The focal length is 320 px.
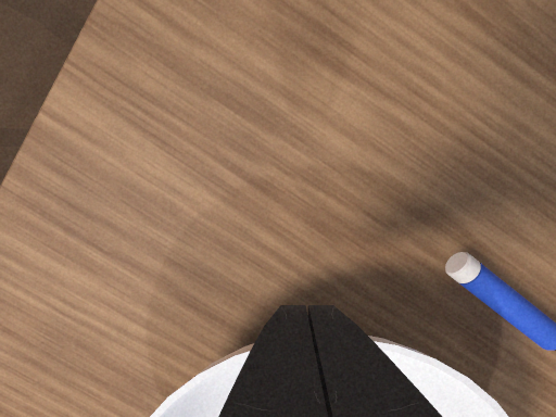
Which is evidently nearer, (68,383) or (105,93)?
(105,93)

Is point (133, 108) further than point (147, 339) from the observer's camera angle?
No

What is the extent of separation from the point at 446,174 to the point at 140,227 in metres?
0.167

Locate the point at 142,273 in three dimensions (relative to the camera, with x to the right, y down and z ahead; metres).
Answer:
(-0.076, 0.036, 0.179)

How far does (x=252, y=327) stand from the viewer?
0.606 ft

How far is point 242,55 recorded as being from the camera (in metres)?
0.159

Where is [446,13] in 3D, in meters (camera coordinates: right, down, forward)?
(0.083, -0.095, 0.156)

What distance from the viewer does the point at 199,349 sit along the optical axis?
18.7 centimetres

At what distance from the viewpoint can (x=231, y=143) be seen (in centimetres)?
16.7

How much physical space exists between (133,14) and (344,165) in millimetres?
129

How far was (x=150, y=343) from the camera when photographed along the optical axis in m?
0.186

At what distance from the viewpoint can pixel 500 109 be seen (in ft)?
0.537

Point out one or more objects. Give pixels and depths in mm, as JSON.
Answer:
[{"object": "marker", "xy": [503, 299], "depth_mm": 165}]

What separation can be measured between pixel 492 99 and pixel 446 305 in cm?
11.4

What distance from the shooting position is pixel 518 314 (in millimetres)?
167

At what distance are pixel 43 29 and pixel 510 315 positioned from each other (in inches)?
26.29

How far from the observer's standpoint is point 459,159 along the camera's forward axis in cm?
16.8
